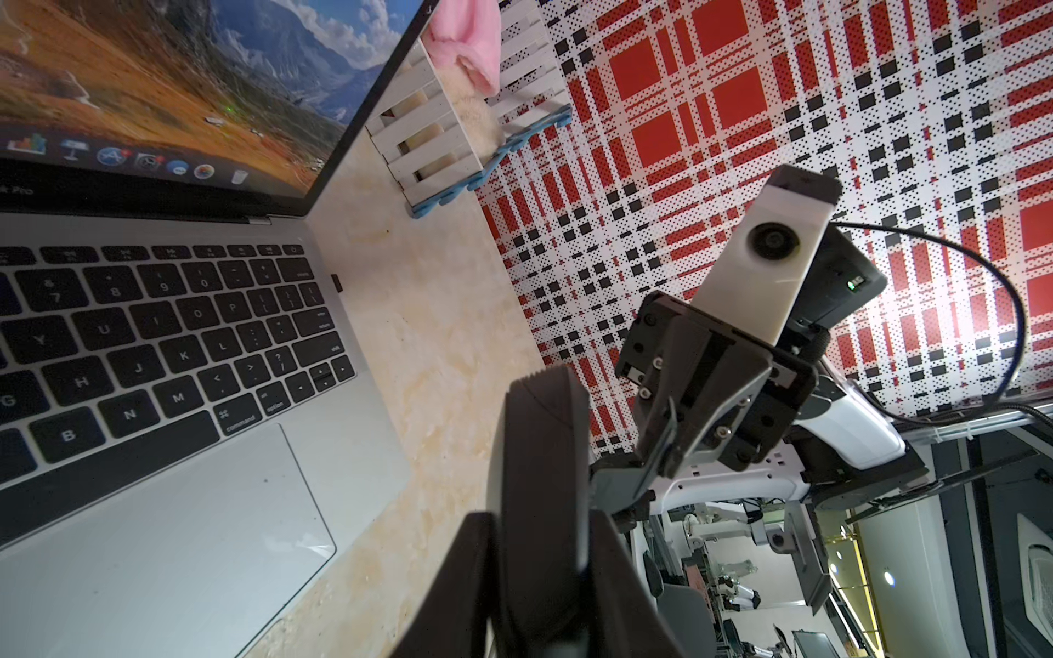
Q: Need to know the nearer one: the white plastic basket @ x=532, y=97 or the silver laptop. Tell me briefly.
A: The silver laptop is closer.
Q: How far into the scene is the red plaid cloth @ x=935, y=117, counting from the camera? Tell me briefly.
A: 0.569 m, roughly.
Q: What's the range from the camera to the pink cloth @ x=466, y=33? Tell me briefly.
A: The depth is 0.440 m.
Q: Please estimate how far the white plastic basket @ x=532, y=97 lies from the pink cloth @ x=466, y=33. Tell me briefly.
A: roughly 0.187 m
